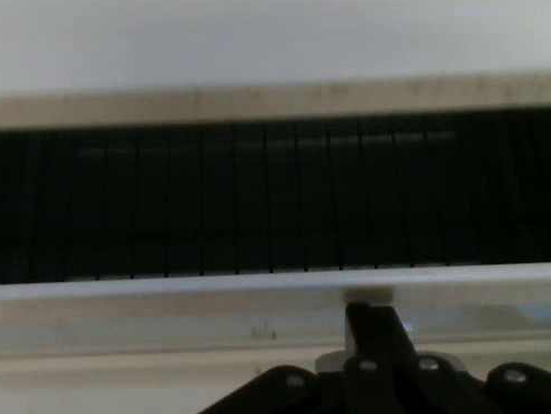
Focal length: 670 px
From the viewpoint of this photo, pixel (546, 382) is 0.131 m away.
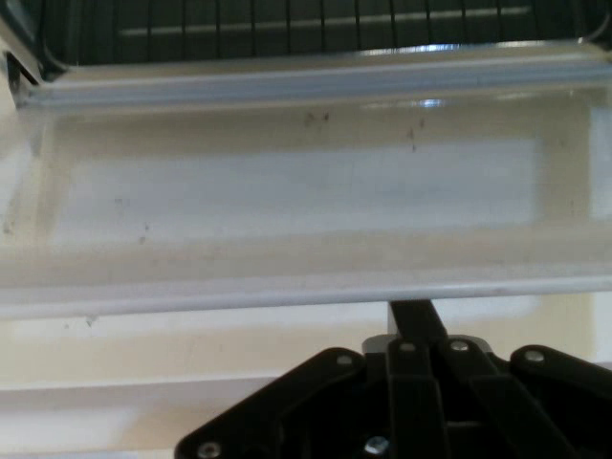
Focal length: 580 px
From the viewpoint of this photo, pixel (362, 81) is 0.392 m away.
